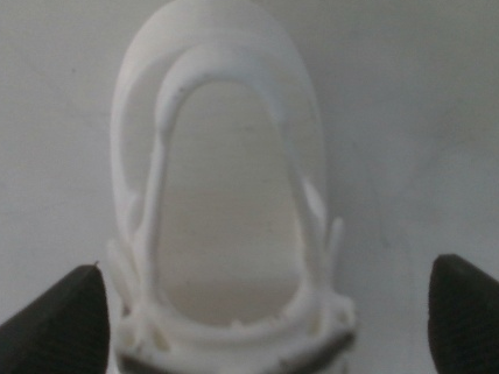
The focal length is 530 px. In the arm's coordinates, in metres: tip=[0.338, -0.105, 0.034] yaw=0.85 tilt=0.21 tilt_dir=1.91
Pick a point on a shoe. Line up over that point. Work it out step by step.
Shoe: pixel (222, 189)
Going straight down, the gripper lands at: (265, 271)
Offset right in the picture: about -0.010 m
Offset up in the picture: about 0.022 m
Picture right, in the arm's axes = (cos(yaw), sin(yaw)) = (cos(0.85), sin(0.85)) = (0.660, 0.751)
Picture up, in the arm's axes = (-sin(yaw), cos(yaw)) = (-0.751, 0.660)
Move = offset right * picture right + offset up * picture up = -0.010 * (0.660, 0.751) + 0.022 * (-0.751, 0.660) = (-0.023, 0.007) m
Goal = tip + move = (0.338, -0.105) + (-0.023, 0.007) = (0.315, -0.098) m
Length of the move = sqrt((-0.023)^2 + 0.007^2) = 0.024 m
Lined up already (within 0.02 m)? 0.024 >= 0.02, so no
